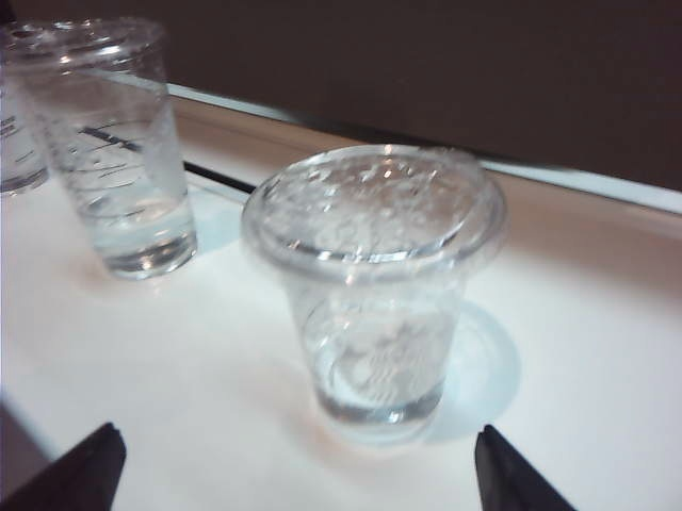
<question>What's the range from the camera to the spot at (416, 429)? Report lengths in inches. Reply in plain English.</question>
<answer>Approximately 8.6 in.</answer>
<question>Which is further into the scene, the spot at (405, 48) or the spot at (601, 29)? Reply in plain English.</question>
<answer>The spot at (405, 48) is deeper.</answer>
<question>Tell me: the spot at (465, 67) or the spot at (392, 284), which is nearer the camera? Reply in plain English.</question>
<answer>The spot at (392, 284) is closer to the camera.</answer>
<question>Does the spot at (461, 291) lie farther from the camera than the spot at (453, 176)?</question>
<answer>Yep.</answer>
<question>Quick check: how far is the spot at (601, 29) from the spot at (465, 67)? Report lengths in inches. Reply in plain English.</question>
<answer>It's about 3.9 in.</answer>
